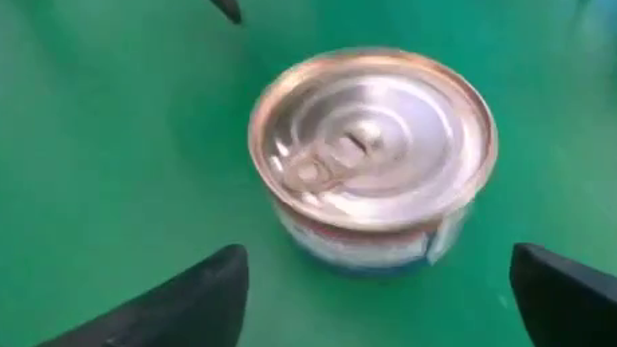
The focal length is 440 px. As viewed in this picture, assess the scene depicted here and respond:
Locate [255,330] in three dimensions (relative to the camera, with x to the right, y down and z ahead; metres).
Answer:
(-0.018, 0.055, 0.153)

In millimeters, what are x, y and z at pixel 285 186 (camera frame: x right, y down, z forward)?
(-7, 5, 143)

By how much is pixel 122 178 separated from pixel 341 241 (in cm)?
11.7

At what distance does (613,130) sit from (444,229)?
11.7 cm

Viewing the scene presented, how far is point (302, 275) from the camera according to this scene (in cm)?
16.4

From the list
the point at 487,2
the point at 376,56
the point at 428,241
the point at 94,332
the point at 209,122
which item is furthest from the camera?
the point at 487,2

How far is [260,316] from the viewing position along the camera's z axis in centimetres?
15.6

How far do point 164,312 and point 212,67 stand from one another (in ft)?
0.660

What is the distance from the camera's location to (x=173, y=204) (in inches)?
7.56

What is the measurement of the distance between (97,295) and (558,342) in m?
0.156

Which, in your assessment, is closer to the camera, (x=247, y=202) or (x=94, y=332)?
(x=94, y=332)

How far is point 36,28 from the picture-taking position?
0.293 metres

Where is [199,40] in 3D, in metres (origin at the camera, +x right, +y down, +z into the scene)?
(-0.065, -0.080, 0.269)

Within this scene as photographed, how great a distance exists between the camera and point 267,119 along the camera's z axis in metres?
0.161

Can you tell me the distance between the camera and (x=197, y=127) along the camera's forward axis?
22.1 cm

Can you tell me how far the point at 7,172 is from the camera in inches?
8.41

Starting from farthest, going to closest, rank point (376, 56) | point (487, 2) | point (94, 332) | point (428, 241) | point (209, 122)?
point (487, 2), point (209, 122), point (376, 56), point (428, 241), point (94, 332)

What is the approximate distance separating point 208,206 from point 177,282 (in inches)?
4.20

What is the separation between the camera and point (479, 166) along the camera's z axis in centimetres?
13.9

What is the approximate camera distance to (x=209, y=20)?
0.283m

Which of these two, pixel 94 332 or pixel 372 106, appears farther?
pixel 372 106

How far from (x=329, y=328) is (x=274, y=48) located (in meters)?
0.169
